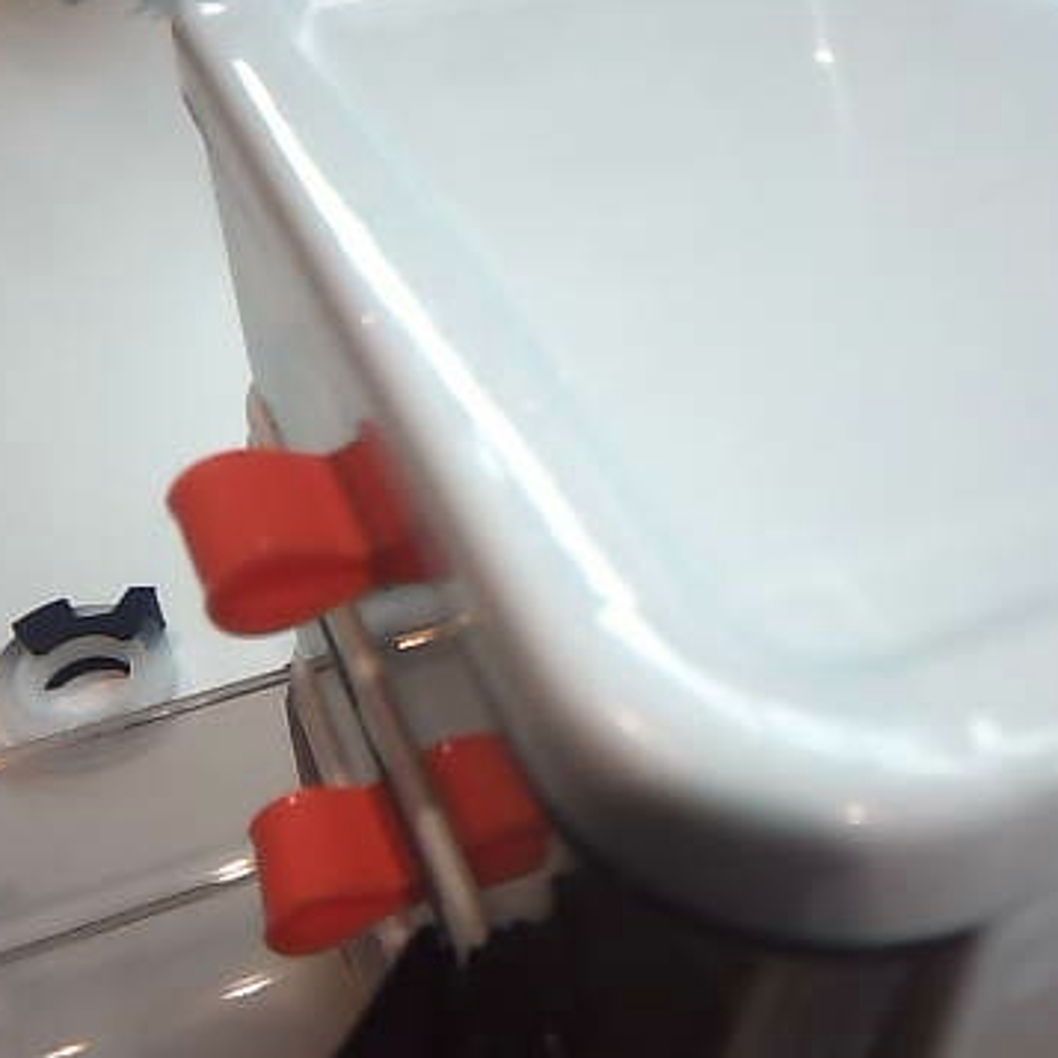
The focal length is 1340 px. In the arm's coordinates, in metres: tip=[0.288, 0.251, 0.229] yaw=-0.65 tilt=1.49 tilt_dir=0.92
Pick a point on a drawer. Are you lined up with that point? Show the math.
Drawer: at (872, 288)
Where the gripper would land if lowered straight down: (466, 985)
Gap right in the image ≈ 0.028 m
Gap up in the image ≈ 0.035 m
Image right, in the arm's axes = (cos(yaw), sin(yaw)) = (cos(-0.65), sin(-0.65)) = (0.796, -0.605)
Image up, in the arm's axes = (-sin(yaw), cos(yaw)) = (0.605, 0.796)
Move = gap right · image right + gap up · image up = 0.028 · (0.796, -0.605) + 0.035 · (0.605, 0.796) = (0.043, 0.011) m
New position = tip + move = (0.288, 0.251) + (0.043, 0.011) = (0.331, 0.262) m
Distance to move = √(0.043² + 0.011²) = 0.044 m
Lined up (within 0.02 m)? 0.044 ≥ 0.02, so no
